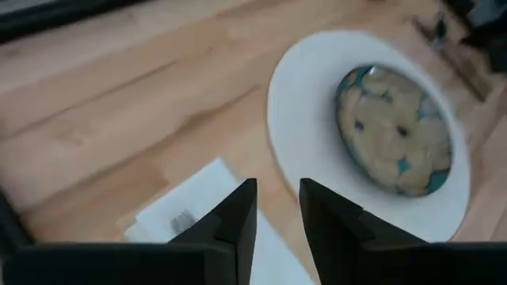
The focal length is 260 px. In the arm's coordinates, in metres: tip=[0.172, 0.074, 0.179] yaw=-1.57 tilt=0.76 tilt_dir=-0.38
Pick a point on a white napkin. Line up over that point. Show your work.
White napkin: at (201, 192)
Going straight down, the gripper lands at: (208, 219)
Gap right in the picture ~ -0.009 m
Gap up in the picture ~ 0.028 m
Picture right, in the arm's axes = (cos(yaw), sin(yaw)) = (cos(-1.57), sin(-1.57)) = (0.001, -1.000)
Picture up, in the arm's axes = (-sin(yaw), cos(yaw)) = (1.000, 0.001)
Move = gap right * picture right + gap up * picture up = -0.009 * (0.001, -1.000) + 0.028 * (1.000, 0.001) = (0.028, 0.009) m
Goal = tip + move = (0.172, 0.074) + (0.028, 0.009) = (0.200, 0.083) m
Distance to move = sqrt(0.028**2 + 0.009**2) = 0.029 m
Already lined up (within 0.02 m)? 0.029 >= 0.02, so no
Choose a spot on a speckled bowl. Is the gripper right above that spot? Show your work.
Speckled bowl: at (391, 123)
Going straight down, the gripper lands at: (208, 219)
Gap right in the picture ~ 0.283 m
Gap up in the picture ~ 0.150 m
Picture right, in the arm's axes = (cos(yaw), sin(yaw)) = (cos(-1.57), sin(-1.57)) = (0.001, -1.000)
Picture up, in the arm's axes = (-sin(yaw), cos(yaw)) = (1.000, 0.001)
Move = gap right * picture right + gap up * picture up = 0.283 * (0.001, -1.000) + 0.150 * (1.000, 0.001) = (0.150, -0.283) m
Goal = tip + move = (0.172, 0.074) + (0.150, -0.283) = (0.322, -0.209) m
Distance to move = sqrt(0.150**2 + (-0.283)**2) = 0.320 m
Lined up (within 0.02 m)? 0.320 >= 0.02, so no
